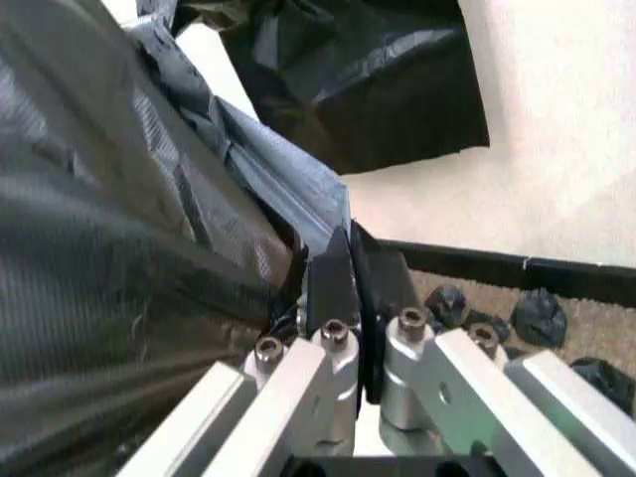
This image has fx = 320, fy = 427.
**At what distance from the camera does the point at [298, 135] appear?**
50.0 cm

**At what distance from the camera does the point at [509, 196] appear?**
42.4 cm

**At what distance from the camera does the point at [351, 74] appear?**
38.9 cm

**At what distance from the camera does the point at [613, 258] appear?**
38.8 cm

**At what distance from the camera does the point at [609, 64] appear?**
29.2 cm

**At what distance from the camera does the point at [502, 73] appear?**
34.7 cm

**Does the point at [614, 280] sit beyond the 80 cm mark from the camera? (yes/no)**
no

